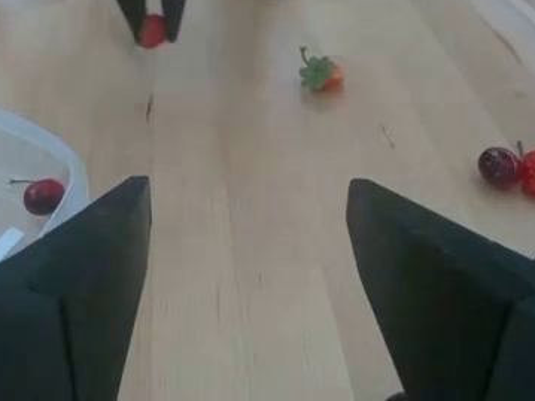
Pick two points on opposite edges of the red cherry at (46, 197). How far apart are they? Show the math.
Actual size ~ 2.4 cm
Edges: (24, 197), (61, 197)
Size in the image = 61 - 24 = 37 px
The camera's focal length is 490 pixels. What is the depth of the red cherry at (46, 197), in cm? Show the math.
Distance from the camera = focal length * actual size / size in the image = 490 * 2.4 / 37 = 31.8 cm
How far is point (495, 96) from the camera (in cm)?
34.8
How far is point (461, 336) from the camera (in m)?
0.067
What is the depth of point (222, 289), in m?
0.264
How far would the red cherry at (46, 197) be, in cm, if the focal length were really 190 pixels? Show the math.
Distance from the camera = focal length * actual size / size in the image = 190 * 2.4 / 37 = 12.3 cm
